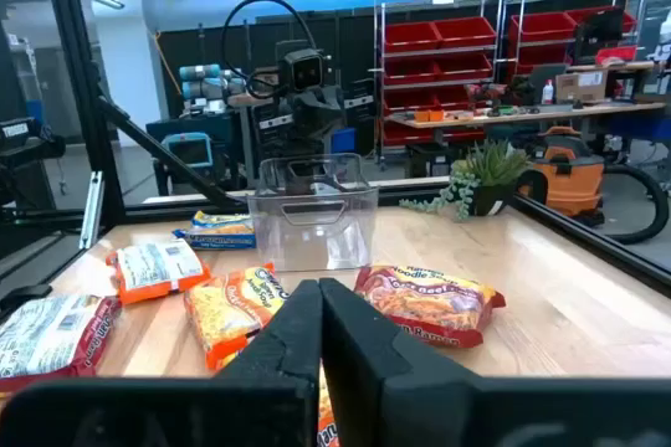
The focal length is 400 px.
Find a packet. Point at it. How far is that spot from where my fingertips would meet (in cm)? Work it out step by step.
Where the fingertips would meet: pixel (315, 294), depth ≈ 10.9 cm
Packet: pixel (439, 304), depth ≈ 35.6 cm
Ahead = object depth - fingertip depth = 35.6 - 10.9 = 24.7 cm
Right of the fingertips ≈ 13.3 cm
Down from the fingertips ≈ 5.2 cm
Total distance = √(ahead² + right² + down²) = √(24.7² + 13.3² + 5.2²) = 28.5 cm
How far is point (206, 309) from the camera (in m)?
0.394
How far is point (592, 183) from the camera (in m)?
2.524
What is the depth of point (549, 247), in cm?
52.7
